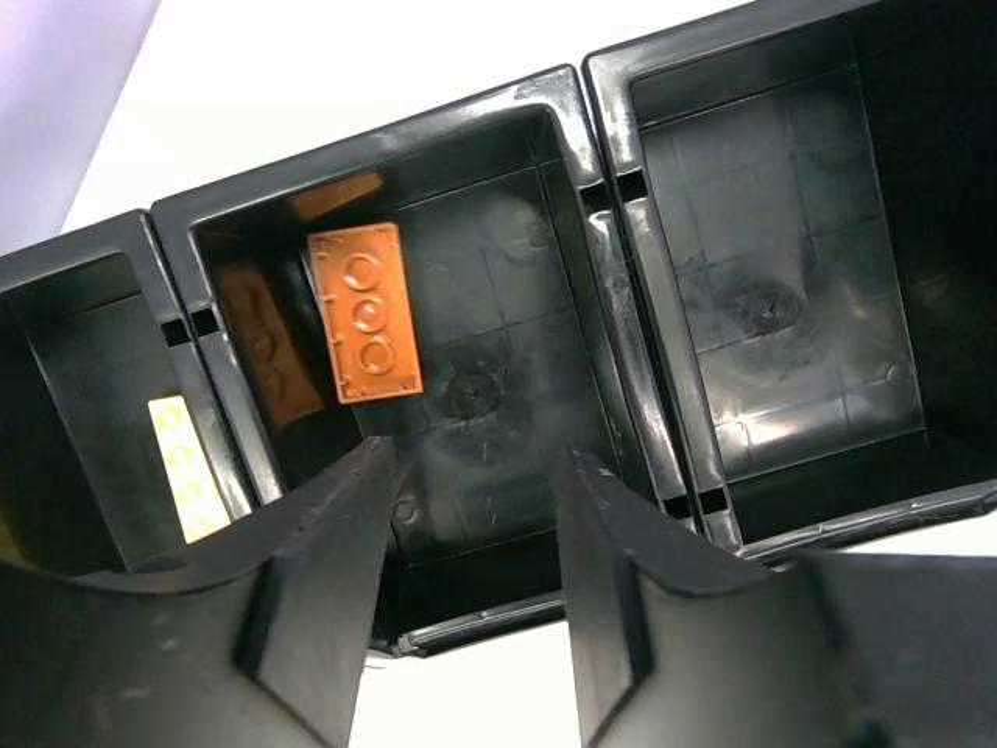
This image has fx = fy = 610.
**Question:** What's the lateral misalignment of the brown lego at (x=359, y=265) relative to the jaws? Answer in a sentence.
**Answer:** Taken left-right from the claw, the brown lego at (x=359, y=265) is located 4.4 cm left.

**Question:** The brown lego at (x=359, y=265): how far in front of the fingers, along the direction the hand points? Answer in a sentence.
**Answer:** Depth-wise, along the approach, the brown lego at (x=359, y=265) lies in front of the fingers by 9.4 cm.

